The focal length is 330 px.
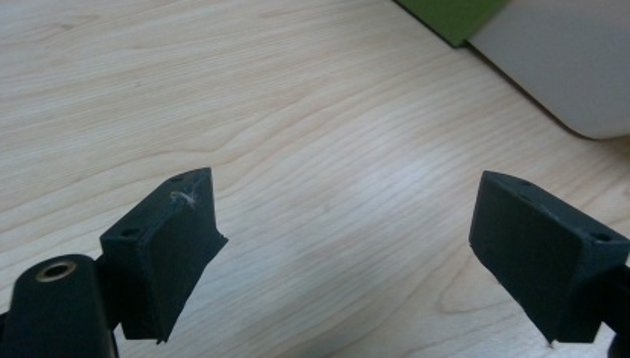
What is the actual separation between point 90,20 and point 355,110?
0.21 meters

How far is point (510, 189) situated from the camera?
0.08 m

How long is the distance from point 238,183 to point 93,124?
0.09 metres

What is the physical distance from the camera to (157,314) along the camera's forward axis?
0.07 meters

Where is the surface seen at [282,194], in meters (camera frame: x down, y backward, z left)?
(0.007, -0.159, 0.016)

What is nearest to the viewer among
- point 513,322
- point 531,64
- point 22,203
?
point 513,322

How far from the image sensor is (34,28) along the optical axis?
0.23 meters

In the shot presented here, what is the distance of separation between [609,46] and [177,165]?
0.697ft

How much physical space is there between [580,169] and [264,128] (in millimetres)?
166

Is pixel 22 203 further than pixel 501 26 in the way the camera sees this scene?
No

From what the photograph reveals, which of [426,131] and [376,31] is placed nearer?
[426,131]

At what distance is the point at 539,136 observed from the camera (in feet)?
0.59

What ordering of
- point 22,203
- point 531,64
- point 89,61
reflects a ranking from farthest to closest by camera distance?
1. point 89,61
2. point 531,64
3. point 22,203

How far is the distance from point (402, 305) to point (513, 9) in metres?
0.17

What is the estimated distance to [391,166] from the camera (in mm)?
168

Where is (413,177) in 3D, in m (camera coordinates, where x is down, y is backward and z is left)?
(-0.001, -0.164, -0.049)

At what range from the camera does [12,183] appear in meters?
0.16

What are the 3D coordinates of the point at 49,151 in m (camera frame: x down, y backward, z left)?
(-0.014, -0.171, 0.139)

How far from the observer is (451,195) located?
0.16m

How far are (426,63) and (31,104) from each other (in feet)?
0.79

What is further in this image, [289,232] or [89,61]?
[89,61]

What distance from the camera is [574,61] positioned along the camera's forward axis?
16.6 cm

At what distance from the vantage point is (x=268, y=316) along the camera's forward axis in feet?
0.42
